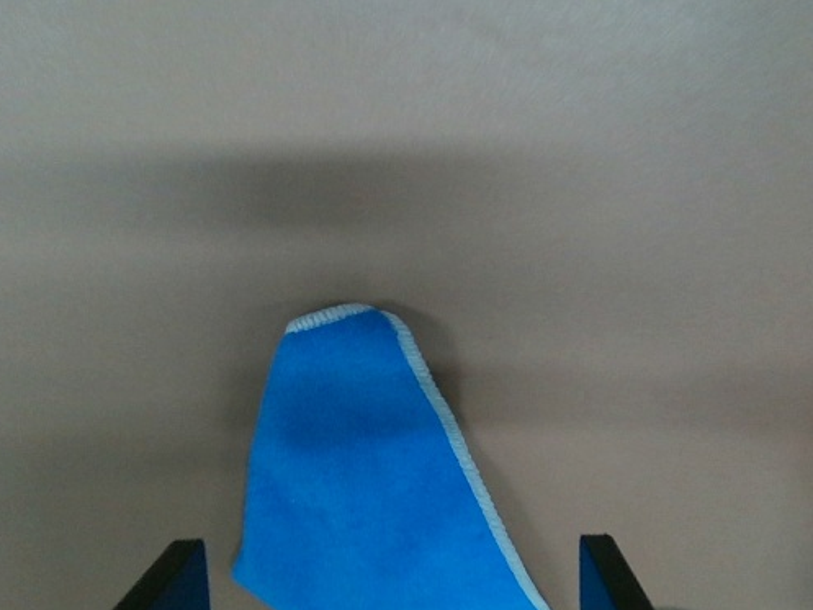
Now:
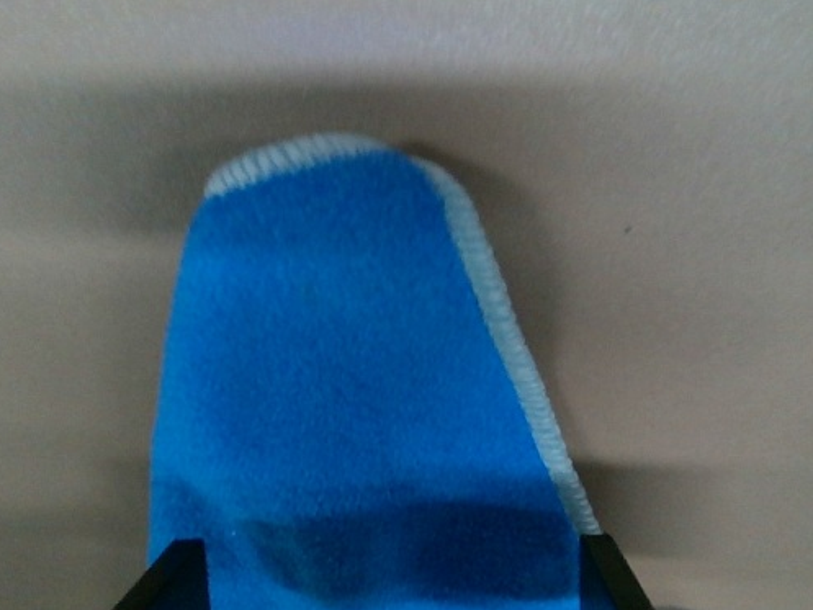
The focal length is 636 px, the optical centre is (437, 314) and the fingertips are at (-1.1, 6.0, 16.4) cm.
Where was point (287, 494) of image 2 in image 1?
[324, 475]
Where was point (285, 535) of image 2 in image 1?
[323, 501]
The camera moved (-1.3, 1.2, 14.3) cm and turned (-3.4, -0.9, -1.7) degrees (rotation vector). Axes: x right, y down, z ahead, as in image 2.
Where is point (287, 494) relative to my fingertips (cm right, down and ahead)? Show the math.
Match in image 1: (324, 475)
Lens distortion: small
Corrected for the turn = (324, 475) rotated by (3.4, 0.9, 1.7) degrees = (332, 432)
Shift in y = 432 − 494 = -62 px
Pixels from centre = 432 − 314 = 118 px
Depth = (focal length × move down − pixels from centre × move ahead) ÷ shift = (636 × 1.2 − 118 × 14.3) ÷ (-62) = (763.2 − 1687.4) ÷ (-62) = -924.2 ÷ (-62) = 14.9 cm
Right of the camera = (x − centre x) × depth ÷ focal length = (287 − 437) × 14.9 ÷ 636 = -3.5 cm
Down from the camera = (y − centre y) × depth ÷ focal length = (494 − 314) × 14.9 ÷ 636 = 4.2 cm
From the fingertips = (right, down, depth) − fingertips = (-3.5, 4.2, 14.9) − (-1.1, 6.0, 16.4) = (-2.4, -1.8, -1.5) cm
Would closing now pinch that exact spot? no
